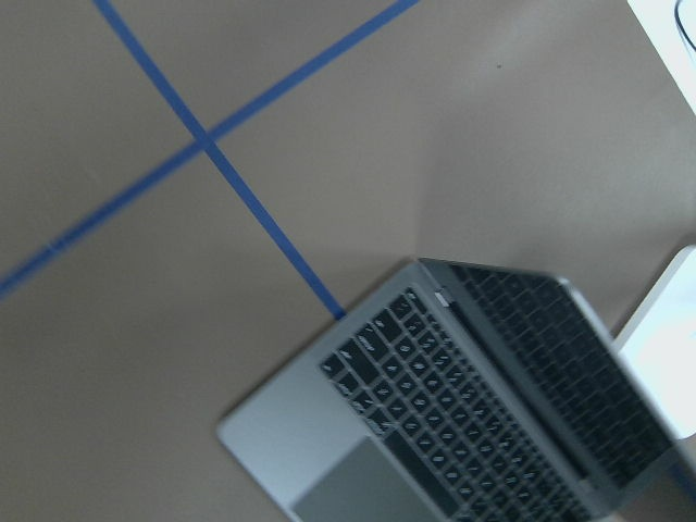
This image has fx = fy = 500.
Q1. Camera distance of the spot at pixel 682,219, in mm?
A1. 487 mm

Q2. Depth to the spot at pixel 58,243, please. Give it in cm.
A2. 37.2 cm

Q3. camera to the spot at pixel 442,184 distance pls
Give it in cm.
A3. 43.5 cm

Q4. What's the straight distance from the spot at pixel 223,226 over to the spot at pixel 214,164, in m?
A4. 0.049 m

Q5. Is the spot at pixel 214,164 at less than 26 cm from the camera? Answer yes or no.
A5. no

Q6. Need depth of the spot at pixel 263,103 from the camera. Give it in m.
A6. 0.403 m

